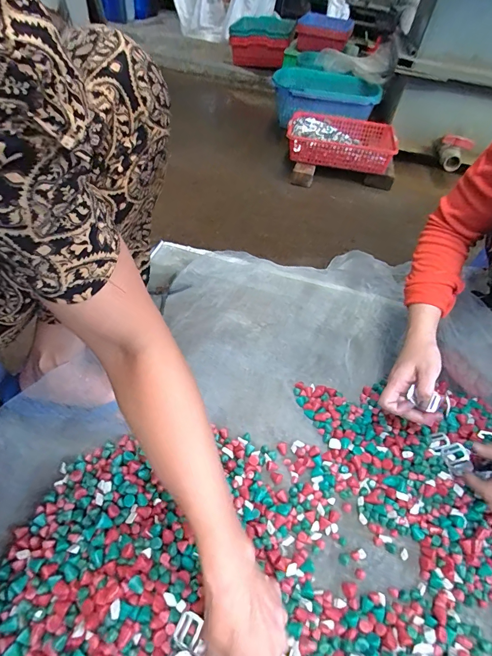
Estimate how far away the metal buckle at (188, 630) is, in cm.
35.5
